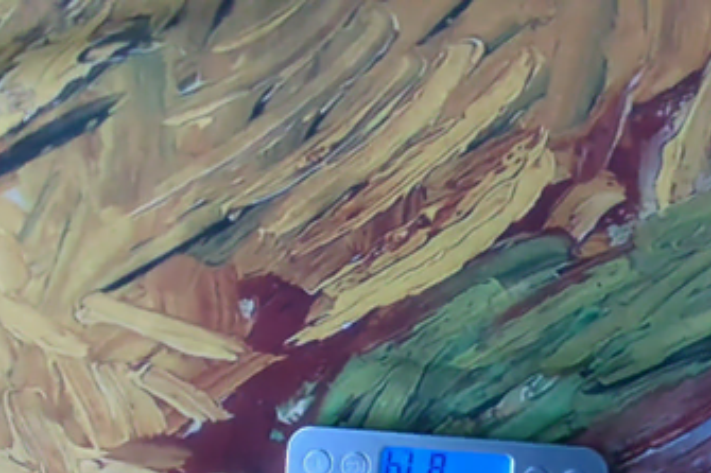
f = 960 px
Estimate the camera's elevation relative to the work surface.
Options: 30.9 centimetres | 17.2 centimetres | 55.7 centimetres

30.9 centimetres

